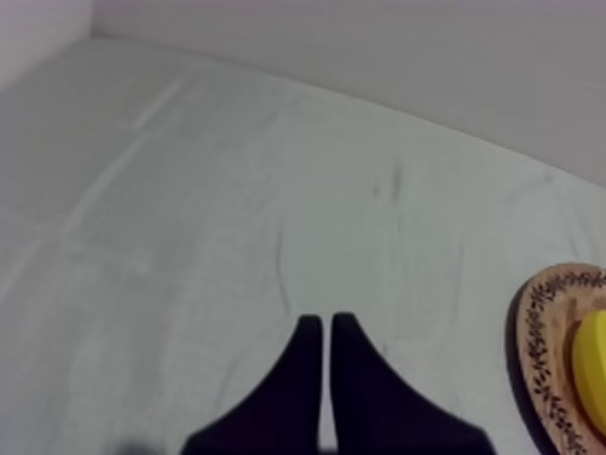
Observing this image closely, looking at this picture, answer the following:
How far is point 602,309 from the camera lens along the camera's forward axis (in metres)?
0.424

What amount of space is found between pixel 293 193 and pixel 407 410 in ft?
1.305

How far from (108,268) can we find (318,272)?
0.174 m

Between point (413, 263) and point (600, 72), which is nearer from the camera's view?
point (413, 263)

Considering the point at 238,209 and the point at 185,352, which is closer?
the point at 185,352

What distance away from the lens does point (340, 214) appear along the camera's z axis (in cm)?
45.4

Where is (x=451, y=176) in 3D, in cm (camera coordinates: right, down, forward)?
(18.4, -6.4, 56.0)

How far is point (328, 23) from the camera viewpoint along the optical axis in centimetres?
61.1

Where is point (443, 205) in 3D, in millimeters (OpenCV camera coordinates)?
(157, -25, 508)

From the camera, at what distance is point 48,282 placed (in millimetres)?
323

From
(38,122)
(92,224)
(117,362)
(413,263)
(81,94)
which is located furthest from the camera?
(81,94)

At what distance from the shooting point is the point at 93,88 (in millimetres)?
538

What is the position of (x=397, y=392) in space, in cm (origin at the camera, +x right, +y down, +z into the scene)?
(1.7, 3.0, 7.9)

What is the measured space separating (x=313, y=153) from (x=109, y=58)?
343 millimetres

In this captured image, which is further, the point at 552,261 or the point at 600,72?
the point at 600,72

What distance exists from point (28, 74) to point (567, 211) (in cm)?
77.0

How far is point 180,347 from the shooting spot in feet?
1.023

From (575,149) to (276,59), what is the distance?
19.19 inches

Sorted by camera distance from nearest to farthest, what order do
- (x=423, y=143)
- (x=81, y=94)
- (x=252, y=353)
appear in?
(x=252, y=353), (x=81, y=94), (x=423, y=143)

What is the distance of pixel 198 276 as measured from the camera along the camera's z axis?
36.2 centimetres

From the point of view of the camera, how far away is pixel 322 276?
15.36 inches

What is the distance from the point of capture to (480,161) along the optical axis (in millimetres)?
607

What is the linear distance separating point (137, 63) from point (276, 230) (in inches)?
14.47
